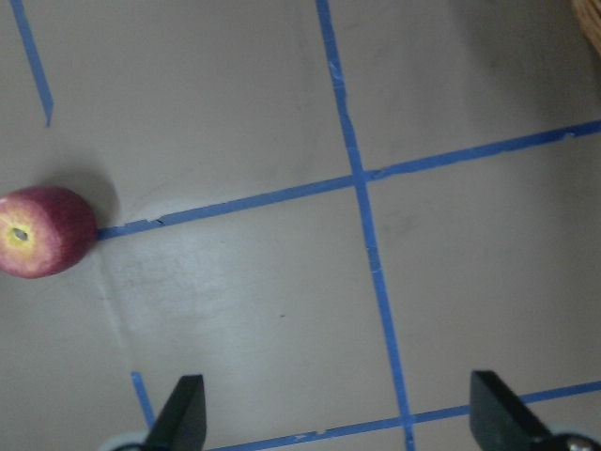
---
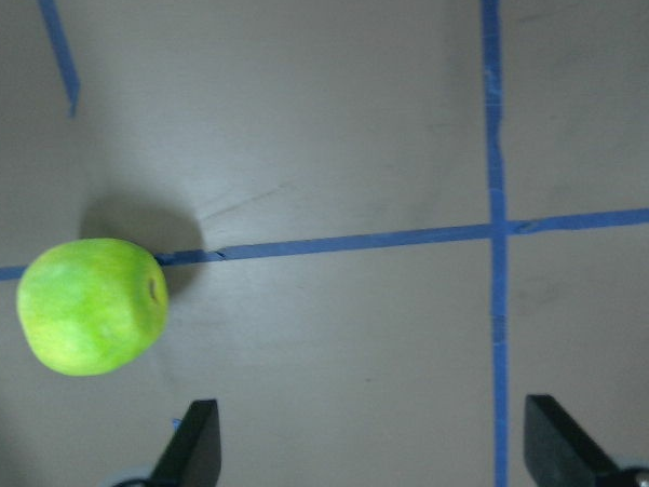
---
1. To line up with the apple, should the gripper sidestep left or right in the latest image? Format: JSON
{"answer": "left"}
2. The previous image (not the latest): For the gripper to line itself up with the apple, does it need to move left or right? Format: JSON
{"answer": "left"}
